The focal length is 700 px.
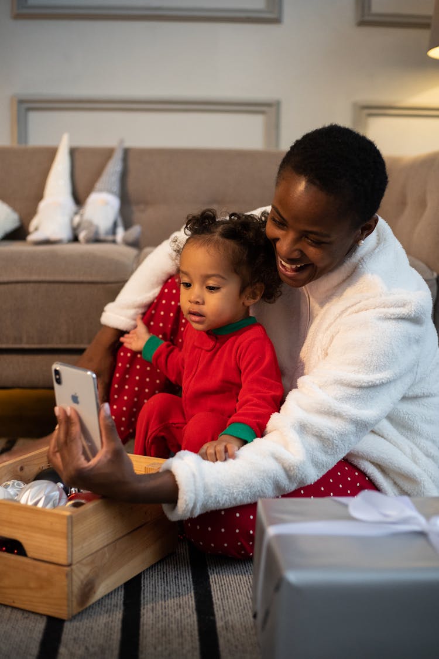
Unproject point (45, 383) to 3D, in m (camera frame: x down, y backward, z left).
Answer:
(0.13, -1.71, 0.43)

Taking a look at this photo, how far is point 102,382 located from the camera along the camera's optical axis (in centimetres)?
149

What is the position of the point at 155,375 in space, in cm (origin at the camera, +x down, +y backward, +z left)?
(10, -146, 13)

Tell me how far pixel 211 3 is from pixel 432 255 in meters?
1.82

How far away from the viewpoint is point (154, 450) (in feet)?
4.03

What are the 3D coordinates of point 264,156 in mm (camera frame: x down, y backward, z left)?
(-563, -2260, -147)

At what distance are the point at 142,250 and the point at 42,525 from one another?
1305mm

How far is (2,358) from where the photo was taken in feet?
5.57

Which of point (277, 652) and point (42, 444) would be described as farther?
point (42, 444)

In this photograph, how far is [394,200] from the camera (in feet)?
6.70

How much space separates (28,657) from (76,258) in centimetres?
110

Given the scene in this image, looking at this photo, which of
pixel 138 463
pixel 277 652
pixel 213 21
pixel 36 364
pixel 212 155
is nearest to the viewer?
pixel 277 652

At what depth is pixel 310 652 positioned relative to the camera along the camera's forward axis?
2.21 feet

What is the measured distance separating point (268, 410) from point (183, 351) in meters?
0.29

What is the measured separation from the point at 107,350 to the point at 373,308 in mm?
654

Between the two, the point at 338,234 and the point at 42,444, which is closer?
the point at 338,234

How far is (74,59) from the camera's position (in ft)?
9.85

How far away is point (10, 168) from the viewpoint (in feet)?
7.59

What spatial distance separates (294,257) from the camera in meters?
1.04

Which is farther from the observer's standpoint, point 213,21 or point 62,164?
point 213,21

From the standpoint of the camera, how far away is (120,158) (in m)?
2.29

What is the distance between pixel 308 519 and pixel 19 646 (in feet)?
1.26

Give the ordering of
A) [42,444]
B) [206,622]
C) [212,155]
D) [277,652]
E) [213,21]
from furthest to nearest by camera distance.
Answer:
[213,21] > [212,155] > [42,444] > [206,622] > [277,652]
